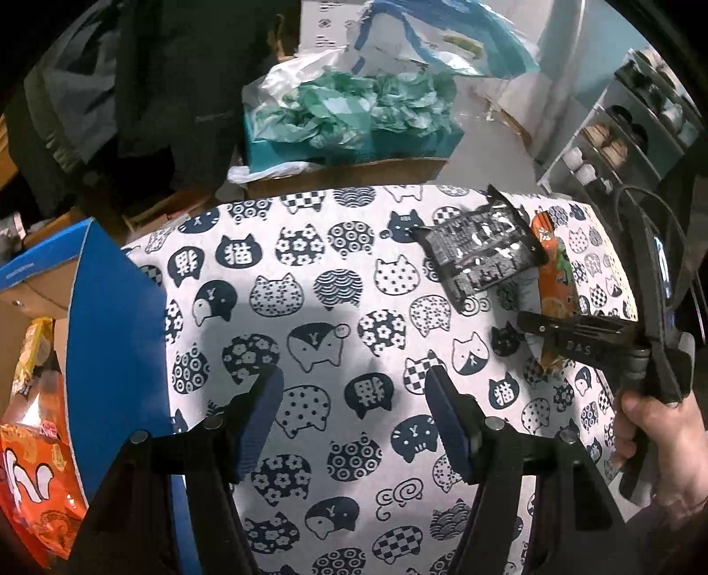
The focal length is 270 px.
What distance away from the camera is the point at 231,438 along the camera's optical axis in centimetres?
6.8

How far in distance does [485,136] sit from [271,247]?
51.65 inches

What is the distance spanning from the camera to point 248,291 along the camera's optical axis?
0.642 feet

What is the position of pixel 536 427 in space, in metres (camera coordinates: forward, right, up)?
(0.200, 0.181, -0.127)

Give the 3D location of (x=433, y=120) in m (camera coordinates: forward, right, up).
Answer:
(0.301, 0.111, 0.242)

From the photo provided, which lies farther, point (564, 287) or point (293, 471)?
point (564, 287)

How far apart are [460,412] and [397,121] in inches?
13.41

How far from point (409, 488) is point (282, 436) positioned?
0.344ft

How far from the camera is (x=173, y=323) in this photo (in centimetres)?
18.1

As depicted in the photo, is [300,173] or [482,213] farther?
[300,173]

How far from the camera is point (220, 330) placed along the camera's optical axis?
7.02 inches

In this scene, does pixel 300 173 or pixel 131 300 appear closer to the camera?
pixel 131 300

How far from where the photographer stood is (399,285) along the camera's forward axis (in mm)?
232

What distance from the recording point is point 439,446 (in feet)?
0.612

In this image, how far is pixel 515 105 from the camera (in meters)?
1.079

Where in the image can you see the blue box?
(115, 354)

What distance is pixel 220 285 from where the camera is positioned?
19.1 cm

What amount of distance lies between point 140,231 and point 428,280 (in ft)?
2.373
